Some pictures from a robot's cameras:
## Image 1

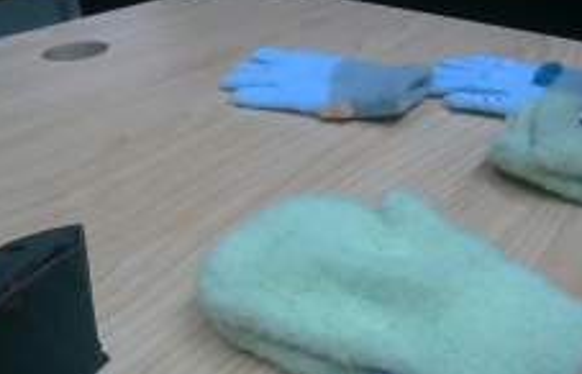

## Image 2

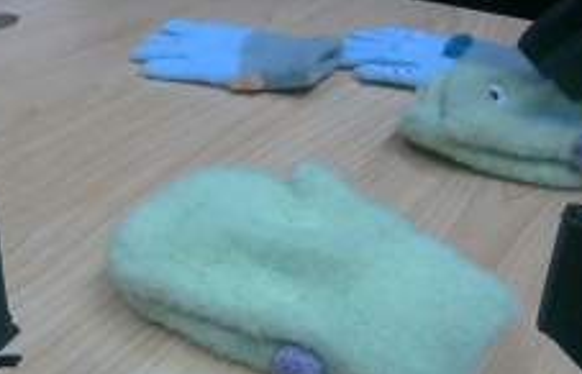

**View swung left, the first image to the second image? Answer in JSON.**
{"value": "no"}

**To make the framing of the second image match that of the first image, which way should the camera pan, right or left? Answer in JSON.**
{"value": "left"}

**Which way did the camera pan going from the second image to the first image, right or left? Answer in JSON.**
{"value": "left"}

